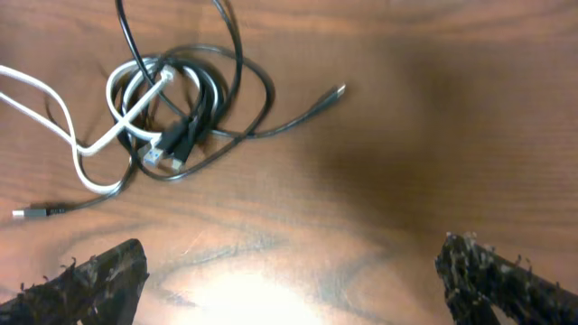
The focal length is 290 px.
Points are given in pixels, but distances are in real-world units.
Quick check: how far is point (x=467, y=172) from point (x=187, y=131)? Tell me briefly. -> It's about 0.219 m.
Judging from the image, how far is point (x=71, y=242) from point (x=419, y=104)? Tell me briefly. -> 0.312 m or so.
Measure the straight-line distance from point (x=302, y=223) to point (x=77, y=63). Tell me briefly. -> Straight line: 0.269 m.
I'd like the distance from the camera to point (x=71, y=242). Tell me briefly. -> Approximately 0.247 m.
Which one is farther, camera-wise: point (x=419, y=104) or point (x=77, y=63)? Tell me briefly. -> It would be point (x=77, y=63).
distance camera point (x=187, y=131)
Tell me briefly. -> Somewhere near 0.235 m.
